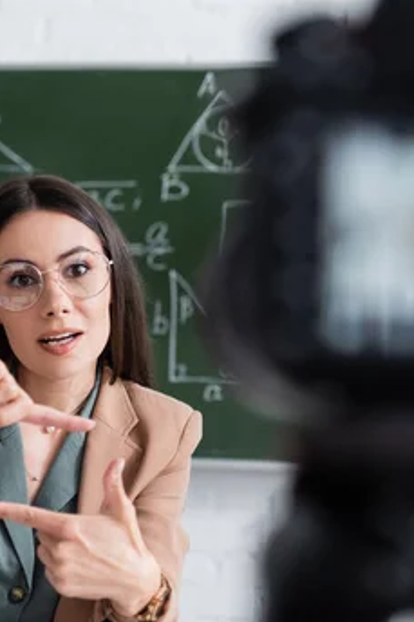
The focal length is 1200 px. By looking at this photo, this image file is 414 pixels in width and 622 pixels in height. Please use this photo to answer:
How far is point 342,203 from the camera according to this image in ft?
1.07

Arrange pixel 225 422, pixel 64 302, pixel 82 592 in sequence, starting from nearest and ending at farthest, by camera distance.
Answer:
pixel 82 592, pixel 64 302, pixel 225 422

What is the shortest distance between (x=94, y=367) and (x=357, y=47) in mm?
1690

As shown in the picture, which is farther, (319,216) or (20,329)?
(20,329)

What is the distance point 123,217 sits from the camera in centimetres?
260

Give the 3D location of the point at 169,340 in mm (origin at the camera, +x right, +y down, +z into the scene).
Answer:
(-82, 64, 2596)

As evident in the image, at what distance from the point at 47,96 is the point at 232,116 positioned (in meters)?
2.36

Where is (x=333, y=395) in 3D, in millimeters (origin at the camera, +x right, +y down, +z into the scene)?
(35, 23, 333)

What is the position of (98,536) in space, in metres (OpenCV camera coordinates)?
(-0.14, 0.28, 1.51)

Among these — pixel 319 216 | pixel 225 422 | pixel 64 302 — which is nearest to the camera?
pixel 319 216

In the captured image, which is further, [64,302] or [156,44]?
[156,44]

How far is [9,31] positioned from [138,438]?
1174 mm

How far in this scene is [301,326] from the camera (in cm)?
32

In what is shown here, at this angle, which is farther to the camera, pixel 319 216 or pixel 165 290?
pixel 165 290

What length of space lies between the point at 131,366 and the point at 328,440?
5.59ft

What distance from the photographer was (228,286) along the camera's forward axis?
328mm

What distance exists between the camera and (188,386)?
8.49 ft

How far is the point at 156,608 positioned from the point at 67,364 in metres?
0.45

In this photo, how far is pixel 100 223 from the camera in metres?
1.92

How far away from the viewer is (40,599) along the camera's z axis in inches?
70.8

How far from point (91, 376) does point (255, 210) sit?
167 cm

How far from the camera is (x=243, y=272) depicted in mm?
327

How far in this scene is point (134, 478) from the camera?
186 centimetres
